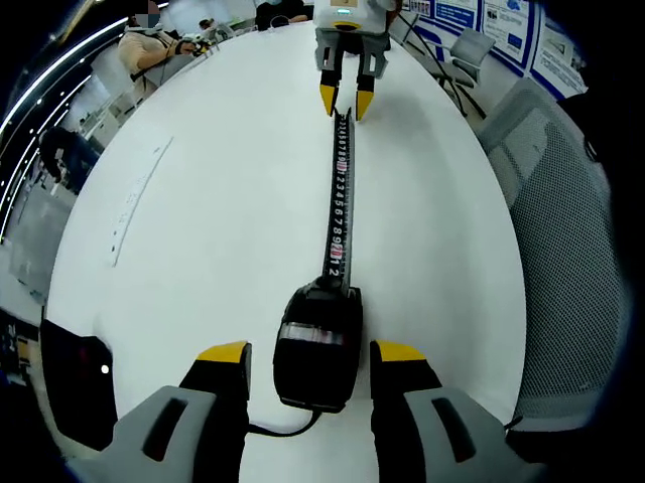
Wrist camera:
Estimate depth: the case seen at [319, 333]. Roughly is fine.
approximately 9cm
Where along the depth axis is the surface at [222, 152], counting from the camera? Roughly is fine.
approximately 29cm
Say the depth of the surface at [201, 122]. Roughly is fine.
approximately 36cm
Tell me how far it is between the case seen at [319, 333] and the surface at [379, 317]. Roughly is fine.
approximately 10cm
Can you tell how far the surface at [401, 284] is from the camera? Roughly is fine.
approximately 19cm
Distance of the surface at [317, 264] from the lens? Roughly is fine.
approximately 20cm
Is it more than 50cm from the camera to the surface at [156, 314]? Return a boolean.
false
